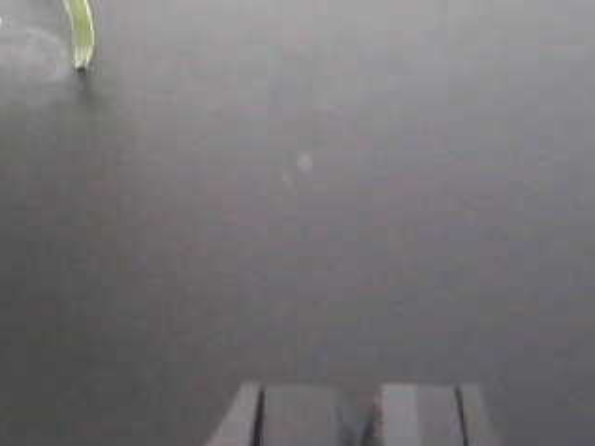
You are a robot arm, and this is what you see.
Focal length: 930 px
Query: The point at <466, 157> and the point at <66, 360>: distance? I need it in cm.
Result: approx. 20.2 centimeters
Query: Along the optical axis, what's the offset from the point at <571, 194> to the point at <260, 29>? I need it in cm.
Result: approx. 18.5 centimeters
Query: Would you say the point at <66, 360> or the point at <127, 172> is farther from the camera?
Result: the point at <127, 172>
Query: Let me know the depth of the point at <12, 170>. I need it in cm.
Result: approx. 46.5 centimeters
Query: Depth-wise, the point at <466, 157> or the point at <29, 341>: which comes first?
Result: the point at <29, 341>
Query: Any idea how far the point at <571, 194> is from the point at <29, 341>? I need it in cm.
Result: approx. 23.0 centimeters
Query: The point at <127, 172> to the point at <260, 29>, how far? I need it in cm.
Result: approx. 17.2 centimeters
